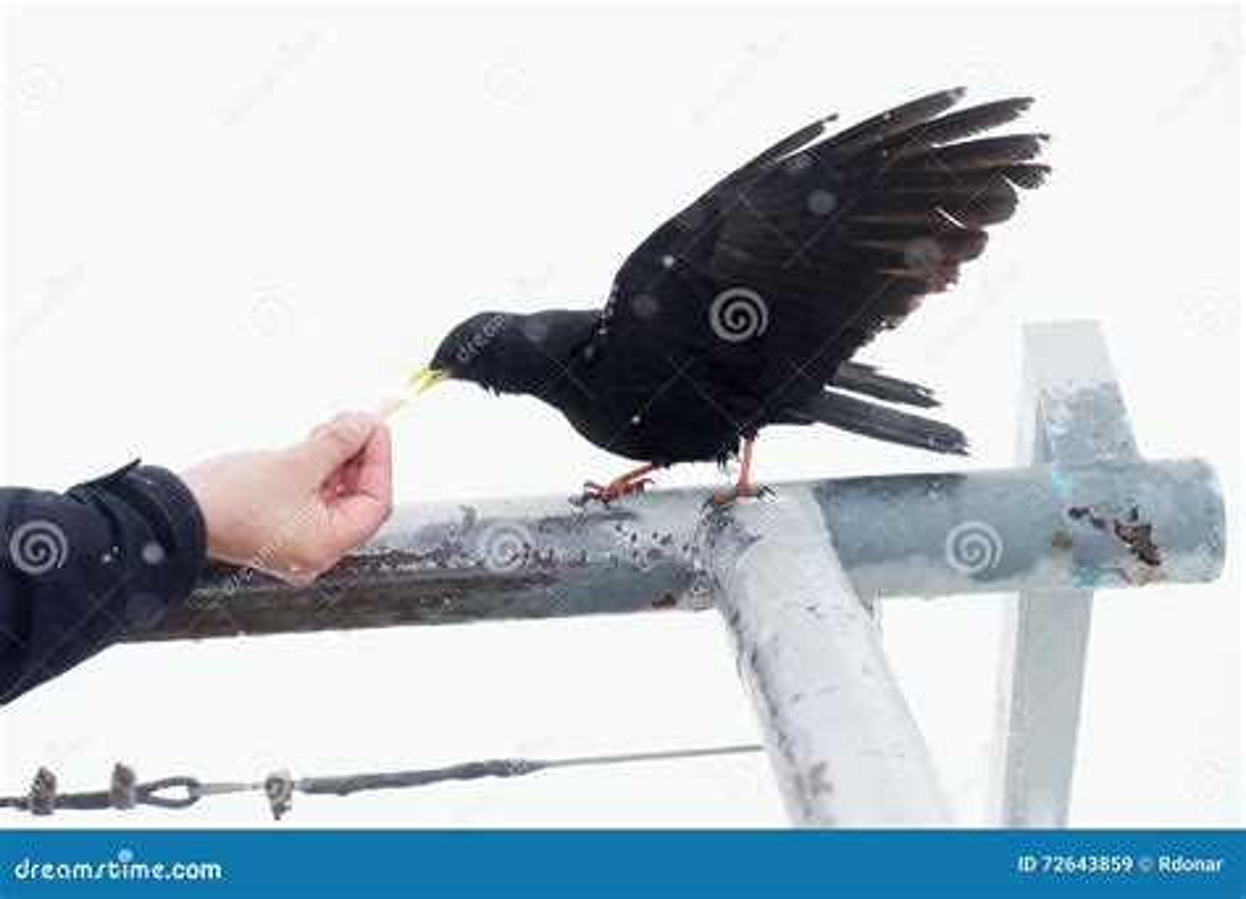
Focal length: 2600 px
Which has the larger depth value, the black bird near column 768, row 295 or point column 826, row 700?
black bird near column 768, row 295
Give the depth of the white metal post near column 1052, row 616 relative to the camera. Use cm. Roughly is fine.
147
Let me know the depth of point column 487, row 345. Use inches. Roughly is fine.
68
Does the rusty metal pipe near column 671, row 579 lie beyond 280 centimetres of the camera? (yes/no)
No.
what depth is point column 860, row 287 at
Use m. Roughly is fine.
1.49
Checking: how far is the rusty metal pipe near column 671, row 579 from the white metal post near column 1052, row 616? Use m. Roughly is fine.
0.24
